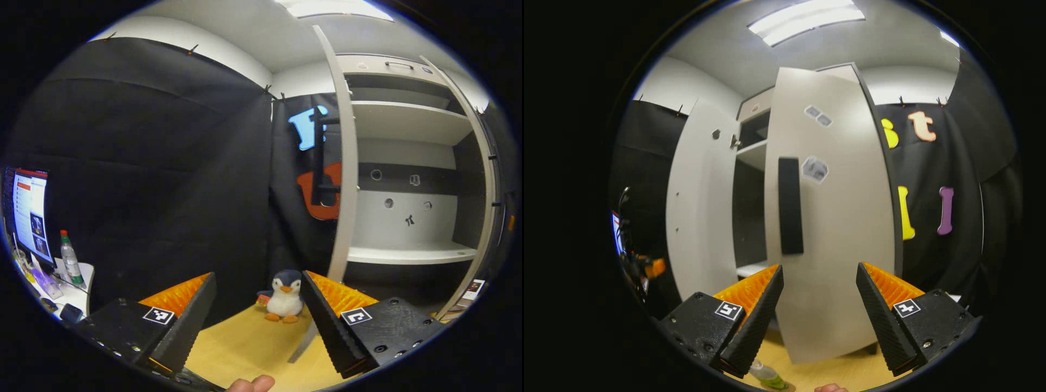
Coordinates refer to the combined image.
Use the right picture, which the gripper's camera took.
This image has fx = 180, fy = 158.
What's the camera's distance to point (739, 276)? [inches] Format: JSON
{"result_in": 22.7}

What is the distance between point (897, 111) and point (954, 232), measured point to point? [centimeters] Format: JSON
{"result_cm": 93.8}

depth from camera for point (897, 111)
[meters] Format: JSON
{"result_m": 0.900}

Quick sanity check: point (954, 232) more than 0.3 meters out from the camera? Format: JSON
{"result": true}

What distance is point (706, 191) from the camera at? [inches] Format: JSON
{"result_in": 21.2}

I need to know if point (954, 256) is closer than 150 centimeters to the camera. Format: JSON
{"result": true}

